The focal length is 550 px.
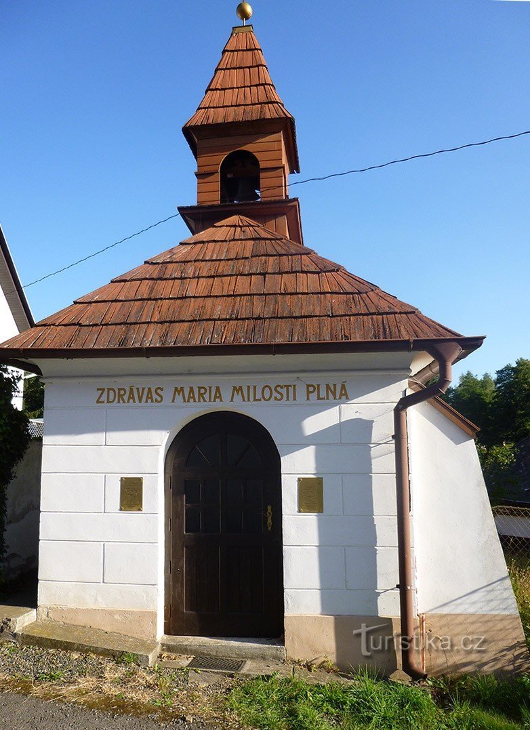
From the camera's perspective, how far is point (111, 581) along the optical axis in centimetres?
572

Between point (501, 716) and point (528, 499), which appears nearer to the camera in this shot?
point (501, 716)

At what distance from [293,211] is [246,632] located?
6.11m

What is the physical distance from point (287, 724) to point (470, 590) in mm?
2410

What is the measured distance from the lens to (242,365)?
19.1 feet

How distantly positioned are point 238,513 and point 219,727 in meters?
2.08

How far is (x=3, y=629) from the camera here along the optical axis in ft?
18.2

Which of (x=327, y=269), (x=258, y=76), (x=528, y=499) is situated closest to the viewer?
(x=327, y=269)

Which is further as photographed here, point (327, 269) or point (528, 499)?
point (528, 499)

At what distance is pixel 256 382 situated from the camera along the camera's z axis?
19.1 ft

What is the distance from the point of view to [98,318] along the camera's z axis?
6176mm

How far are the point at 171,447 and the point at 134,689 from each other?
229cm

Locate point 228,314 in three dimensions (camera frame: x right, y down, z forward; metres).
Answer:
(-0.40, -0.54, 5.91)

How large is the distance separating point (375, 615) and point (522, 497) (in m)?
9.82

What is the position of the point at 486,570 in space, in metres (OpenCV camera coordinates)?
(2.25, 2.08, 5.59)

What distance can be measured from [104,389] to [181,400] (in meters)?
0.89

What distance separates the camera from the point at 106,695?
4488 mm

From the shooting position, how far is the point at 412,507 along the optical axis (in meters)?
5.71

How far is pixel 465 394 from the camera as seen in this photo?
3997 cm

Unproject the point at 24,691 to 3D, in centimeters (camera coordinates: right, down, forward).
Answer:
(-198, 269, 454)

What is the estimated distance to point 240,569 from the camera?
5.78 m

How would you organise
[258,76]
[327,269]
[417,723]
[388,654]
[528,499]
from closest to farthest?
1. [417,723]
2. [388,654]
3. [327,269]
4. [258,76]
5. [528,499]
